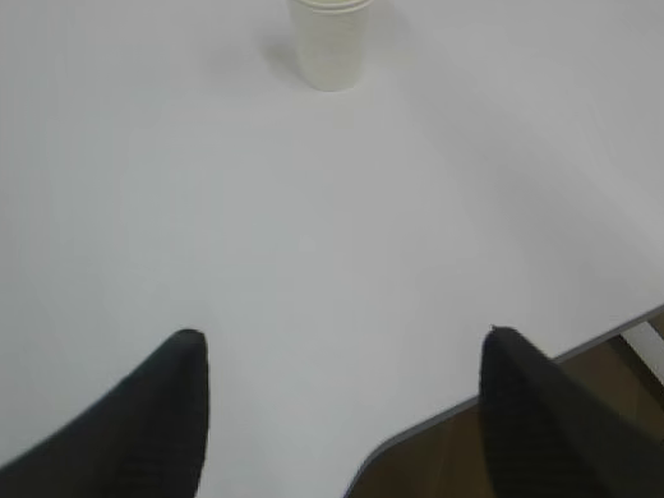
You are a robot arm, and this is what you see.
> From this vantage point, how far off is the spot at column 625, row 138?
465 mm
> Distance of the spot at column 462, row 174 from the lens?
446 mm
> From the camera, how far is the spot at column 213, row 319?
382 mm
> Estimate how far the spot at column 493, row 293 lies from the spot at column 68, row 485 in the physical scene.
340 mm
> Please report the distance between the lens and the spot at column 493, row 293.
390 mm
